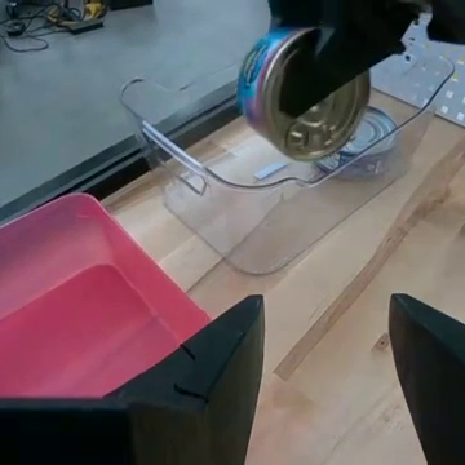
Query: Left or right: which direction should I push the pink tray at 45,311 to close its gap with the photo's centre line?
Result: right
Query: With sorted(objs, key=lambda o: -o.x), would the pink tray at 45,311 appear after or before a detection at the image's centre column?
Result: after
